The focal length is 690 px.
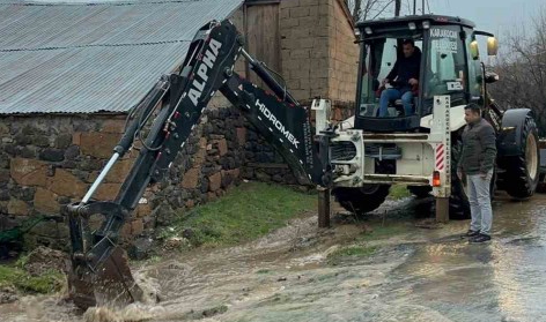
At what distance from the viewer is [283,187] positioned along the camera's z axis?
48.4ft

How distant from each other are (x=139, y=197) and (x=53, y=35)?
10.1 meters

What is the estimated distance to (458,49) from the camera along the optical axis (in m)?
10.9

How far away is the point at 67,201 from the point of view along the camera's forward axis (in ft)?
38.4

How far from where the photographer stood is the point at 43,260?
10234mm

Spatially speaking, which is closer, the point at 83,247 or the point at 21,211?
the point at 83,247

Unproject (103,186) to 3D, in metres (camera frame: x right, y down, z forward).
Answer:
(-2.66, 0.40, 11.00)

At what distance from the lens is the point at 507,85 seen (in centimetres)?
2905

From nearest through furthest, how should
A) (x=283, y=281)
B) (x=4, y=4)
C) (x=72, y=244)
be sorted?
(x=72, y=244)
(x=283, y=281)
(x=4, y=4)

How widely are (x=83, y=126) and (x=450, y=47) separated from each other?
6.05 meters

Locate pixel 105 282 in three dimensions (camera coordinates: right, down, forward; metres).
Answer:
(-1.61, 1.17, 6.75)

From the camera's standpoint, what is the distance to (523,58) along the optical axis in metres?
31.4

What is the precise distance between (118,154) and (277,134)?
263cm

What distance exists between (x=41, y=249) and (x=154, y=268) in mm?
1929

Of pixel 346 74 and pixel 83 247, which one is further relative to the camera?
pixel 346 74

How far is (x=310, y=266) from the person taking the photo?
8.81 metres

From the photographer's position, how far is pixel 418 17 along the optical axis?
10.5 m

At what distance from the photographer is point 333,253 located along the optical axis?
368 inches

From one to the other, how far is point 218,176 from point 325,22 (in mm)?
4098

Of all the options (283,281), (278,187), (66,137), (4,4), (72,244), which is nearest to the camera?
(72,244)

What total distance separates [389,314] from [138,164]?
2.90 m

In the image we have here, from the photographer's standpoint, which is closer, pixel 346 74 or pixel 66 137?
pixel 66 137

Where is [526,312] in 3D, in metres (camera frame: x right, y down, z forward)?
(2.22, 1.33, 5.92)
